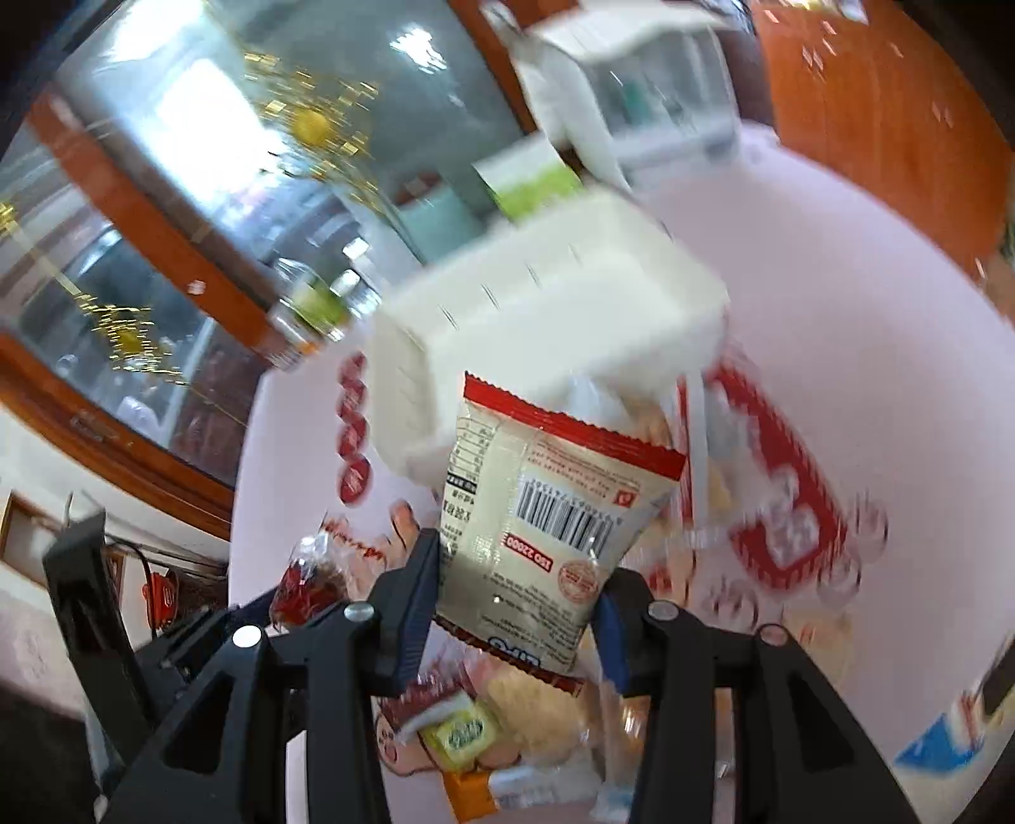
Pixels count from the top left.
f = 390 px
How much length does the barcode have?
2.5 centimeters

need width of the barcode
1.1 centimeters

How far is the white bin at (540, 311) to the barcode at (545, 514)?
37.6 centimeters

